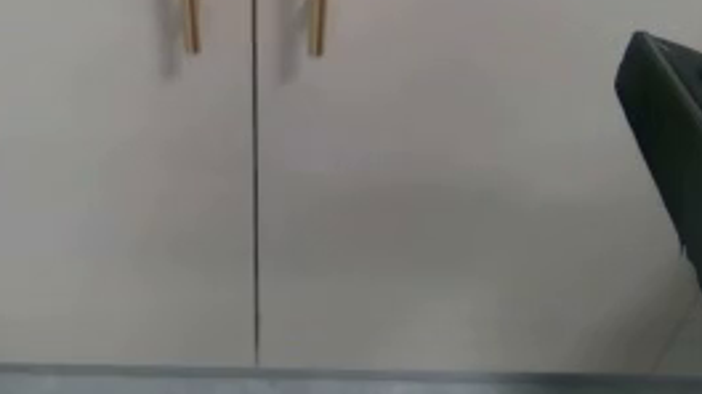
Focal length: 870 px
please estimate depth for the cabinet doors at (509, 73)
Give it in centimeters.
The camera is 64.0 cm from the cabinet doors at (509, 73).
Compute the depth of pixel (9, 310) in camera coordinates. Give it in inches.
It's roughly 32.7 in from the lens.
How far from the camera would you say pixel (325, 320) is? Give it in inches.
It's roughly 34.9 in from the lens.
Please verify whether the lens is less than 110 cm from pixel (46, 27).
yes
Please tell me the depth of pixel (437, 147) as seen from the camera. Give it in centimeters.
Somewhere near 69.6 cm.
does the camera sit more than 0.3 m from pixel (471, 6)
yes
